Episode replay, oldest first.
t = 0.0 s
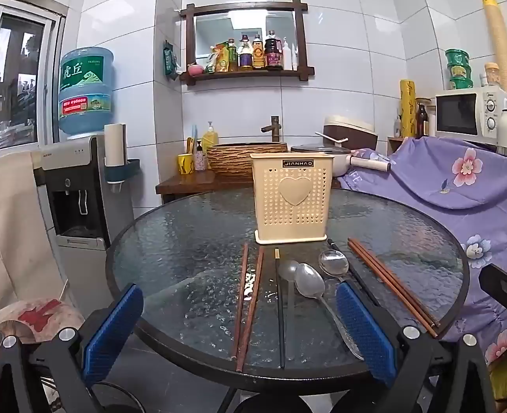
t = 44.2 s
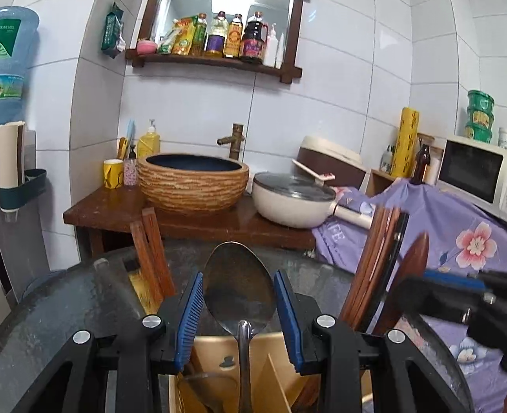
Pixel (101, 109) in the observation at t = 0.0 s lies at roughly 31.8 inches from the camera.
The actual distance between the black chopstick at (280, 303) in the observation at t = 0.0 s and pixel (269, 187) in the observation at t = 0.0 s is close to 7.6 inches.
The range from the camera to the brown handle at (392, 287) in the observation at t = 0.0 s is 10.7 inches.
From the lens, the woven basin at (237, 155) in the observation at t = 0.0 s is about 38.5 inches away.
